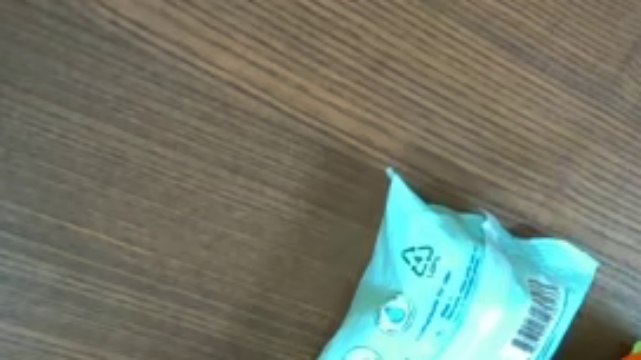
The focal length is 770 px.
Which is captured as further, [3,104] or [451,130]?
[451,130]

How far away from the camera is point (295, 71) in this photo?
23.4 cm

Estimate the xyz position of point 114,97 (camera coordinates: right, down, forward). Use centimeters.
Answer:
(-5.9, -2.3, 22.4)

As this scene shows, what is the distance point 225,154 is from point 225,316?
0.05 m

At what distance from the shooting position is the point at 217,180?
234 mm

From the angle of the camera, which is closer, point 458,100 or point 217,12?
point 217,12

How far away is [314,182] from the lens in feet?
0.79

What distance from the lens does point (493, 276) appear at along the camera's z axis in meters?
0.23

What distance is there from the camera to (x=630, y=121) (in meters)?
0.26

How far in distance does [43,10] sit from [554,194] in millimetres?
169

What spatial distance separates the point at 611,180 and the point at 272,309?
125mm

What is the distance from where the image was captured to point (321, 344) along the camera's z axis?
25.1cm

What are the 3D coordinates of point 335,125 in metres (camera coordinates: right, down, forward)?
(0.005, -0.016, 0.240)

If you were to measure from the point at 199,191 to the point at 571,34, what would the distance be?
0.13m

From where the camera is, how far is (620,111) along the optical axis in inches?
10.28

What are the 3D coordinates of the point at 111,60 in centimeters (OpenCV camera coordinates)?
(-5.9, -3.3, 22.2)

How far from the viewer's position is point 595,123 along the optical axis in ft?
0.85

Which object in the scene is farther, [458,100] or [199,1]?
[458,100]

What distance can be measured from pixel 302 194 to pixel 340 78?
3.7cm

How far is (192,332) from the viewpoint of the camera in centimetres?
24.1

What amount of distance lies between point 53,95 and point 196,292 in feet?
0.24
